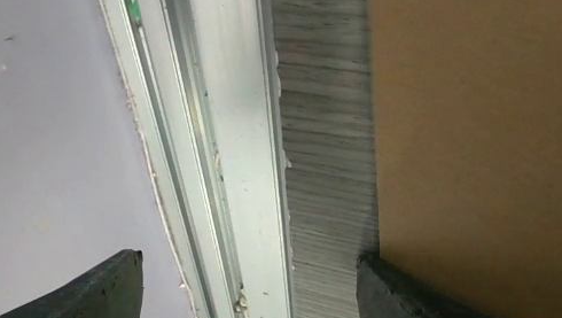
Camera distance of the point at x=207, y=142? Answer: 6.9 inches.
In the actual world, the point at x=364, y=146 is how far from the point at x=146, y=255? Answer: 6.4 inches.
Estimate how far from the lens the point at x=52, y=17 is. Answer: 6.7 inches.
